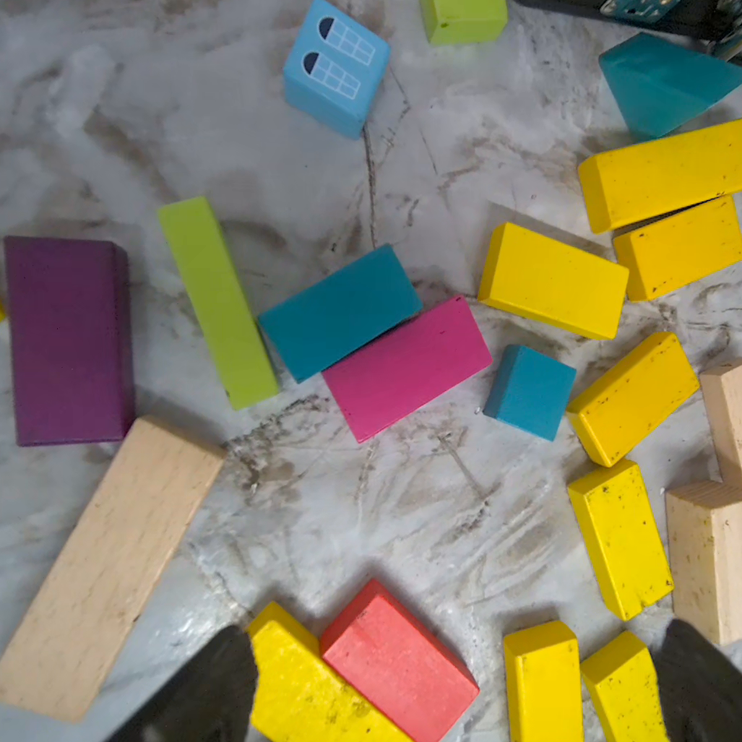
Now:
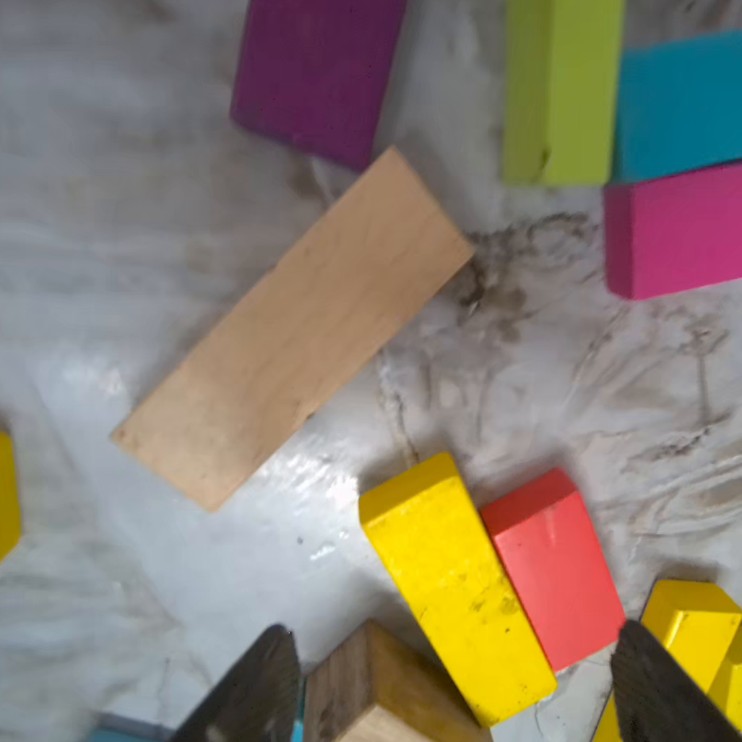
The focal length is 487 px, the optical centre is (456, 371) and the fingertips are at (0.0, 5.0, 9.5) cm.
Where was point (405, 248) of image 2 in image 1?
[169, 476]
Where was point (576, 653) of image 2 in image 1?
[440, 730]
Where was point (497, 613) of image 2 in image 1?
[353, 719]
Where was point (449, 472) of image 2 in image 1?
[269, 618]
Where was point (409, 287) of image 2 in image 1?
[181, 500]
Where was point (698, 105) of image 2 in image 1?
[330, 320]
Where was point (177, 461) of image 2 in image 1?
[38, 692]
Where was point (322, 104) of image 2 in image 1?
[78, 412]
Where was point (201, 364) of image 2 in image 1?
[39, 612]
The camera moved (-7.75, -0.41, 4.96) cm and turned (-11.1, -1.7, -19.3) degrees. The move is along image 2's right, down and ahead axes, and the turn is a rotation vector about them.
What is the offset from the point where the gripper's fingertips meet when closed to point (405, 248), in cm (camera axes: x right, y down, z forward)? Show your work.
Match in image 1: (169, 476)
Lens distortion: small
Corrected for the turn = (169, 476) rotated by (11.1, 1.7, 19.3) degrees = (186, 285)
Shift in x = 186 − 405 = -219 px
Pixels from centre = 186 − 456 = -270 px
Depth = (focal length × move right − pixels from centre × move ahead) ÷ shift = (487 × (-7.75) − (-270) × 4.96) ÷ (-219) = (-3774.25 − (-1339.2)) ÷ (-219) = -2435.05 ÷ (-219) = 11.1 cm
Right of the camera ≈ -1.2 cm
Down from the camera ≈ -2.6 cm
Offset = (right, down, depth) − fingertips = (-1.2, -2.6, 11.1) − (0.0, 5.0, 9.5) = (-1.2, -7.6, 1.6) cm
Between the fingers? no
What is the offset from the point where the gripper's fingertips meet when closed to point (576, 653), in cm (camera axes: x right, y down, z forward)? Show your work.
Match in image 1: (440, 730)
Lens distortion: small
Corrected for the turn = (440, 730) rotated by (11.1, 1.7, 19.3) degrees = (365, 582)
Shift in x = 365 − 576 = -211 px
Pixels from centre = 365 − 456 = -91 px
Depth = (focal length × move right − pixels from centre × move ahead) ÷ shift = (487 × (-7.75) − (-91) × 4.96) ÷ (-211) = (-3774.25 − (-451.36)) ÷ (-211) = -3322.89 ÷ (-211) = 15.7 cm
Right of the camera ≈ 3.9 cm
Down from the camera ≈ 8.5 cm
Offset = (right, down, depth) − fingertips = (3.9, 8.5, 15.7) − (0.0, 5.0, 9.5) = (3.9, 3.5, 6.2) cm
Between the fingers? no
